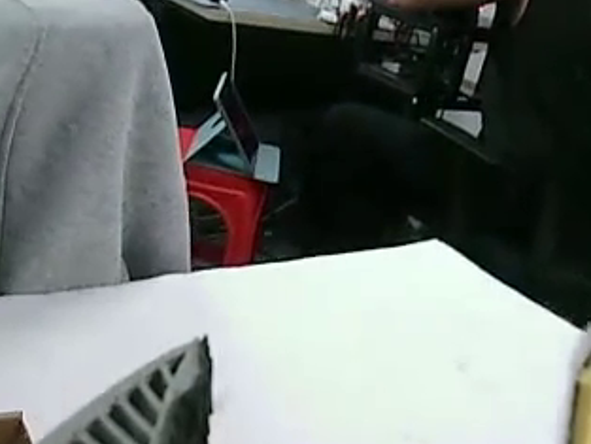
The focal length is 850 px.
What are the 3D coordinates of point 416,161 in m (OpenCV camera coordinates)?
(0.285, -0.143, 2.005)

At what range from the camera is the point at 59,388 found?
1.505ft

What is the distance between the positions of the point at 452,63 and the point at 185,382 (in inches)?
78.20

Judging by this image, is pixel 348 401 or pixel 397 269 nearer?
pixel 348 401

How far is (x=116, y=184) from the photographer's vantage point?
0.568 m

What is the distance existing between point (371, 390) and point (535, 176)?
1.430m

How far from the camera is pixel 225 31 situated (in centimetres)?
227.0

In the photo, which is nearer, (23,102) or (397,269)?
(23,102)

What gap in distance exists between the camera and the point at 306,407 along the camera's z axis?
19.00 inches

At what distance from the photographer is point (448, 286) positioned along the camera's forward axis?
657 mm

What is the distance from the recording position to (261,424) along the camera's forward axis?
461 mm

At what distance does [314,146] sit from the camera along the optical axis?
2219 mm

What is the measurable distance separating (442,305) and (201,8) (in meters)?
1.697

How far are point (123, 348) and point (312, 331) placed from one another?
0.410ft

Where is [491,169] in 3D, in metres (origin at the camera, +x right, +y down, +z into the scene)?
(0.431, -0.116, 1.872)

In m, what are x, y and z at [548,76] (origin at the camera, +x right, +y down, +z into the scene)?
(0.523, -0.301, 1.759)

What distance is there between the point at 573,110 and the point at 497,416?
54.26 inches

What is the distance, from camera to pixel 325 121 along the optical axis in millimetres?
2172

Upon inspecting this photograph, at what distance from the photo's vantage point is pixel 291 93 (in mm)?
2396

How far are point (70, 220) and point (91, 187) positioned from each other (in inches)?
1.00
